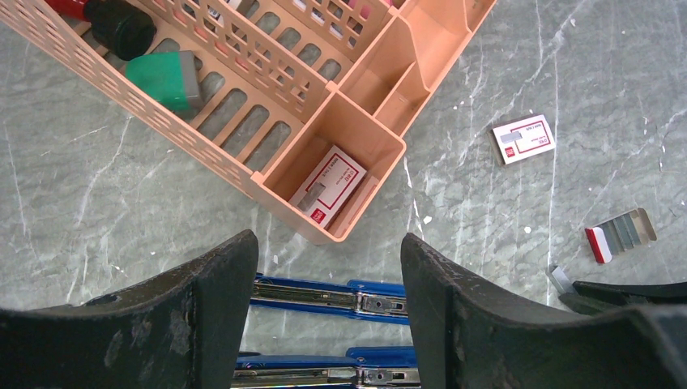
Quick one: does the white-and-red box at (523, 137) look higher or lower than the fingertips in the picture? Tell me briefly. The white-and-red box at (523, 137) is higher in the picture.
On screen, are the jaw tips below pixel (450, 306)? No.
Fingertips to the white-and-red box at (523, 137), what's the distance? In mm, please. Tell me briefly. 297 millimeters in a straight line.
